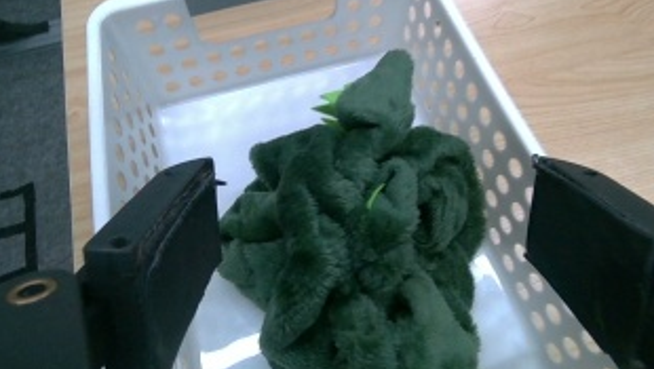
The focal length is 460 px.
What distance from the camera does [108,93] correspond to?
7.90 inches

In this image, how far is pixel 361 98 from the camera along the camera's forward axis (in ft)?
0.59

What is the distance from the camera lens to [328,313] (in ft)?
0.49

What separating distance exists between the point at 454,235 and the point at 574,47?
0.598 feet

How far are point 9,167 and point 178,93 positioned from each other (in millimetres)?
891

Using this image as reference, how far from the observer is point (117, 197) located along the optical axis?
0.589ft

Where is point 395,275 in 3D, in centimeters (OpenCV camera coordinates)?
(2.2, 2.9, 14.8)

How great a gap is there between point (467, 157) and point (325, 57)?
119 mm

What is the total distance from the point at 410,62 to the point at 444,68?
4.3 cm

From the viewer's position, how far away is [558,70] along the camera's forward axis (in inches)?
11.50

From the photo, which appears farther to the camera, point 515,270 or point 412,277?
point 515,270

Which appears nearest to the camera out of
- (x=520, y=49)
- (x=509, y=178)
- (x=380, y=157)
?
(x=380, y=157)

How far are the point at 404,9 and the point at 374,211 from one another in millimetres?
158

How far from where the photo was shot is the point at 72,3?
0.32m

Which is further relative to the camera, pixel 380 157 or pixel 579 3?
pixel 579 3

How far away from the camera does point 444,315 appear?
17.7cm

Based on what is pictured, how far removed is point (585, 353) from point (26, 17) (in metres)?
1.37

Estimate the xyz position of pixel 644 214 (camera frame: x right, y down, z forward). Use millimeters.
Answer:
(52, 5, 75)

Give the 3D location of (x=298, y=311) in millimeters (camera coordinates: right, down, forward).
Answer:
(-9, 38, 140)

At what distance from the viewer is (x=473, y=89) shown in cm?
20.8

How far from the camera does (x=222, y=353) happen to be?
21.7 centimetres

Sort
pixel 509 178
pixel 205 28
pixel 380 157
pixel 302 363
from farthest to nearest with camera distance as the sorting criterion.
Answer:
1. pixel 205 28
2. pixel 509 178
3. pixel 380 157
4. pixel 302 363

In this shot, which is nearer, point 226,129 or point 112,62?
point 112,62
